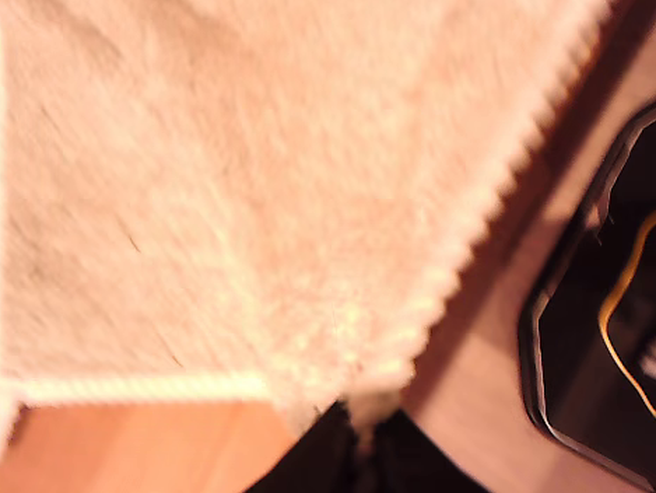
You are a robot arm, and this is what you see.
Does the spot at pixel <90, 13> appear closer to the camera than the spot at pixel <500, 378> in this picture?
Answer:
Yes
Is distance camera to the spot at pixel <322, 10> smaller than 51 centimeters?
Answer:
Yes
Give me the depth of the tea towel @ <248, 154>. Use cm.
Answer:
The depth is 23.0 centimeters.
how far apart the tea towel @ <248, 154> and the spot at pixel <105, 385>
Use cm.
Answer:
Looks like 10.9 centimeters.
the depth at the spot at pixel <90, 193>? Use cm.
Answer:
Roughly 24.9 centimeters from the viewpoint.
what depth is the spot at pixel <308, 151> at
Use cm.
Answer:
22.5 centimeters from the camera.
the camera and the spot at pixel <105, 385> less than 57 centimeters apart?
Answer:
Yes
